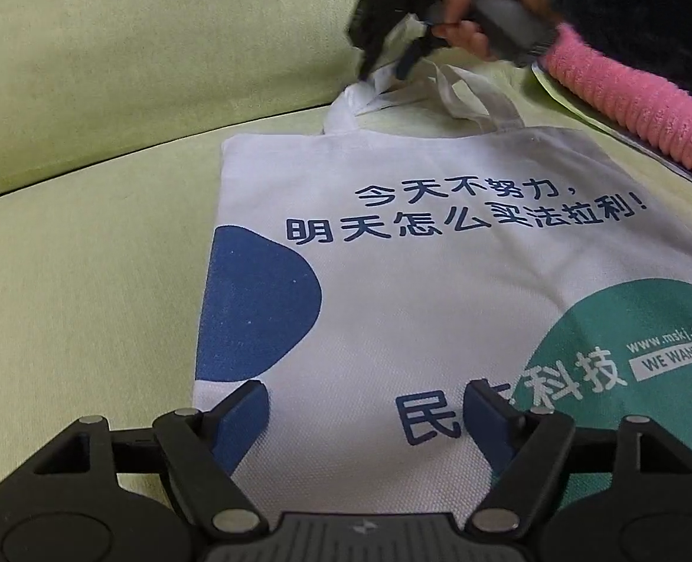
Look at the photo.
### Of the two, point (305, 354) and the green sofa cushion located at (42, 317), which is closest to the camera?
point (305, 354)

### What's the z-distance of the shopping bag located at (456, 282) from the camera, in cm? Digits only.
20.0

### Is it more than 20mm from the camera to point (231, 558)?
Yes.

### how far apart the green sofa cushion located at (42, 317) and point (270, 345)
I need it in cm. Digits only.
13.8

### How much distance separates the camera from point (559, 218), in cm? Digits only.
24.5

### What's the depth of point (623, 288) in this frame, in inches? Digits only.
7.9

